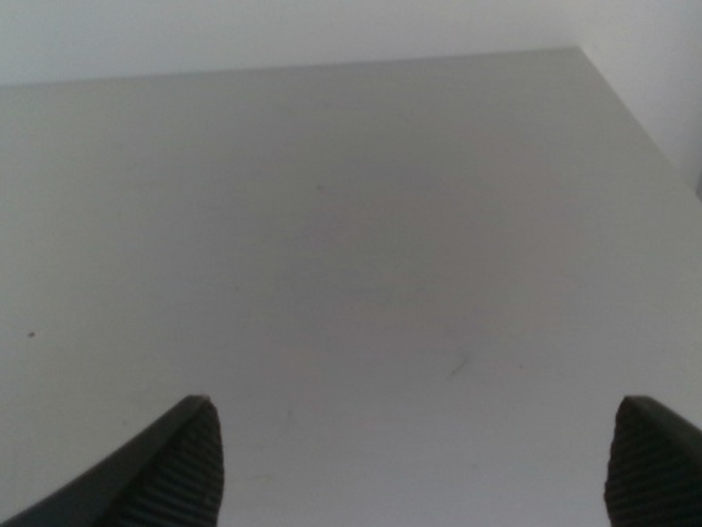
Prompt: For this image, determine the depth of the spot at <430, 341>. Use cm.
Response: 31.6

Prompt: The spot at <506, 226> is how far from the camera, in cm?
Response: 39.4

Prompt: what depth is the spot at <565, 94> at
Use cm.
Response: 55.0

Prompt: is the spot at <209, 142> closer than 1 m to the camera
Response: yes

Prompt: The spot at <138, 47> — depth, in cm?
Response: 59.1

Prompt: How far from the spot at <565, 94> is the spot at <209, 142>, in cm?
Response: 29.4

